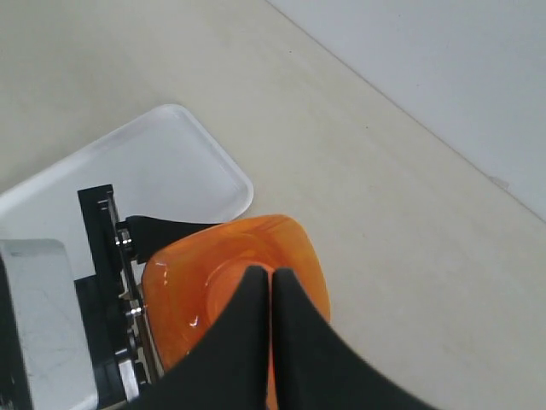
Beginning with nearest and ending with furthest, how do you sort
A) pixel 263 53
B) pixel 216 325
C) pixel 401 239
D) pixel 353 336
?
1. pixel 216 325
2. pixel 353 336
3. pixel 401 239
4. pixel 263 53

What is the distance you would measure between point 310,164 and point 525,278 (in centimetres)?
23.8

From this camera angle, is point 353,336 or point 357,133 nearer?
point 353,336

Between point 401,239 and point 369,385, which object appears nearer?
point 369,385

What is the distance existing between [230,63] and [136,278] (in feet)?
1.216

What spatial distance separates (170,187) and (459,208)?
0.304 meters

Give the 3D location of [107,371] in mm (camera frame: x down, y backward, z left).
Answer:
(94, -219, 85)

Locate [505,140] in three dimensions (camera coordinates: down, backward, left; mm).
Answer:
(-47, -419, -230)

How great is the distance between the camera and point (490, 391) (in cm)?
35.1

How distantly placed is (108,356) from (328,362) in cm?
18.3

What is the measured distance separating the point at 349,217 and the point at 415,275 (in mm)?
86

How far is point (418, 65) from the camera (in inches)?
18.17

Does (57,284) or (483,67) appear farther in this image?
(483,67)

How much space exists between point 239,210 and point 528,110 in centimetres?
28.4

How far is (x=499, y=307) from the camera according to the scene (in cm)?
38.4

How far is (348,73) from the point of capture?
541 mm

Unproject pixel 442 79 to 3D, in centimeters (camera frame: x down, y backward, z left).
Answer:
(-11.4, -44.3, -17.8)

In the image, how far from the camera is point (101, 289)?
23.3 centimetres

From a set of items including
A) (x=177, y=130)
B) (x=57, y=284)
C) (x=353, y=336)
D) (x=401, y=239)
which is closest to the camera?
(x=57, y=284)

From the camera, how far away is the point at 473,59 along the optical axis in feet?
1.288

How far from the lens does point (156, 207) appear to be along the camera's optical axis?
1.438 ft

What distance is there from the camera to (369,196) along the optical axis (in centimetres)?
45.5

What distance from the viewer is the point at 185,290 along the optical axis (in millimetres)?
214
